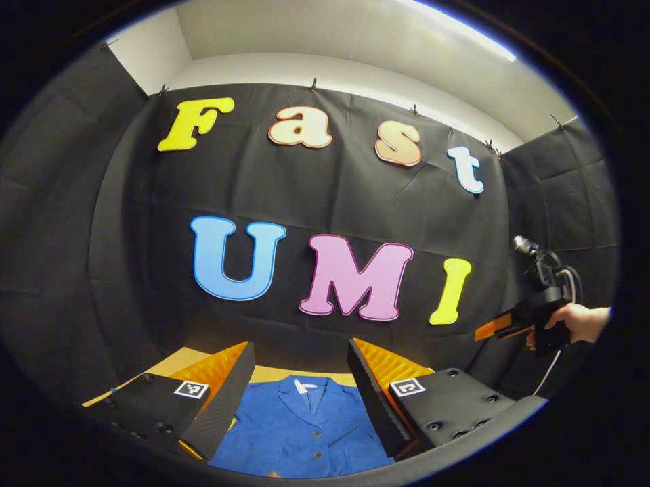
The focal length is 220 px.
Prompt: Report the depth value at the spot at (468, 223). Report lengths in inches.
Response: 29.9 inches

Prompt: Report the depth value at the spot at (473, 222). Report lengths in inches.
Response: 30.0 inches

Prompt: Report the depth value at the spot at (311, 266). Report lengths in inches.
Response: 28.5 inches

